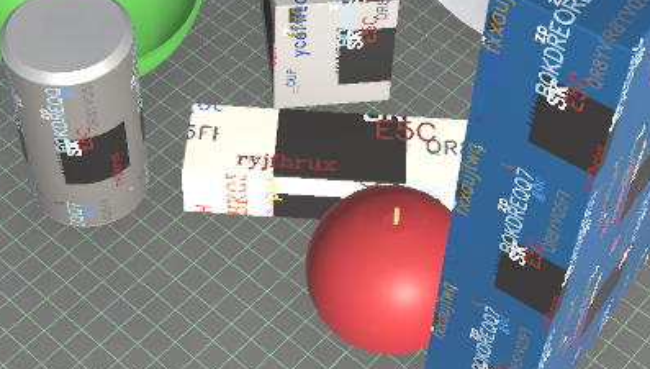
Q1. Given 20 inches, is the can seen at column 77, row 104 nearer the camera than that? Return JSON.
A1. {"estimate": false}

Q2. Would you say the spot at column 609, row 317 lies more than 18 inches from where the camera is? Return JSON.
A2. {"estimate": true}

Q3. quick q: the spot at column 559, row 202 farther from cam than the spot at column 356, row 30? Return JSON.
A3. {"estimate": false}

